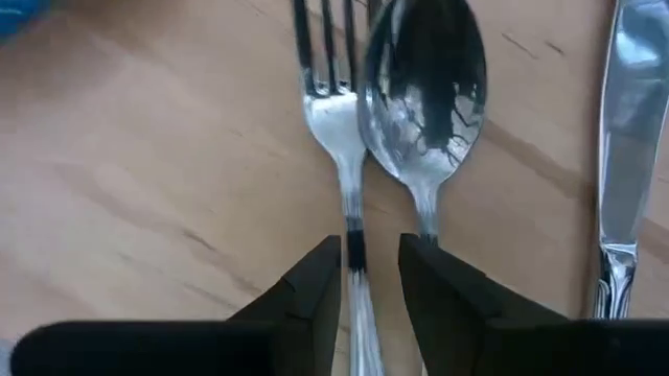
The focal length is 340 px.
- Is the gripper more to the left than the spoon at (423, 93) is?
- Yes.
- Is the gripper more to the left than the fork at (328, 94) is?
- No.
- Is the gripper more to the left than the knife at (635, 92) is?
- Yes.
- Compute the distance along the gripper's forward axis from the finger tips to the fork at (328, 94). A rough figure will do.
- Estimated 0.02 m.
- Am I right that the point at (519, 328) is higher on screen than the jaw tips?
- No.
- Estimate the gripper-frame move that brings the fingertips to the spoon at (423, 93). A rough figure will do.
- The TCP reaches the spoon at (423, 93) after a tool-frame translation of 0.02 m to the right, 0.05 m up and 0.01 m forward.
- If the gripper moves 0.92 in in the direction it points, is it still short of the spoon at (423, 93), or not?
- No.
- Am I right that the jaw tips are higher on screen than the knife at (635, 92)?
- No.
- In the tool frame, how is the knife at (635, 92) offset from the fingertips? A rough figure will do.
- Go 0.08 m to the right, 0.05 m up and 0.01 m forward.
